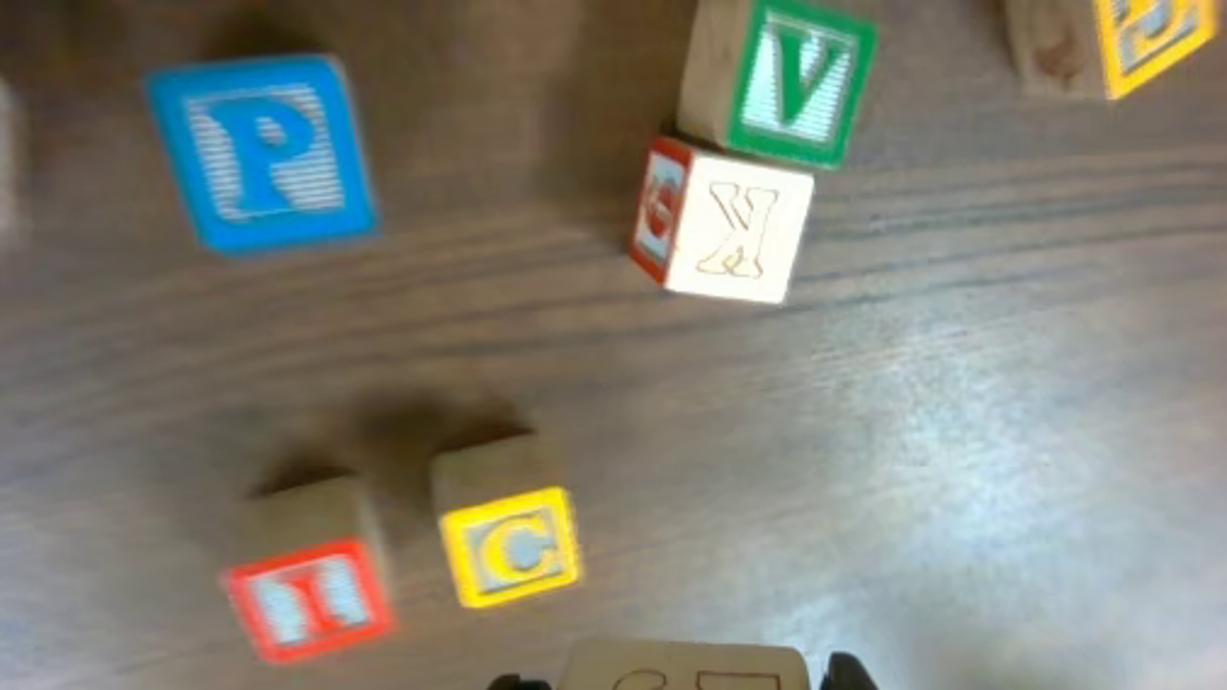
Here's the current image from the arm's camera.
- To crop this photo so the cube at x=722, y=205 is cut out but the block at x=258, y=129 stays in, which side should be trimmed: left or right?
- Right.
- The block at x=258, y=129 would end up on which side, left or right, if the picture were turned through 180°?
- Right.
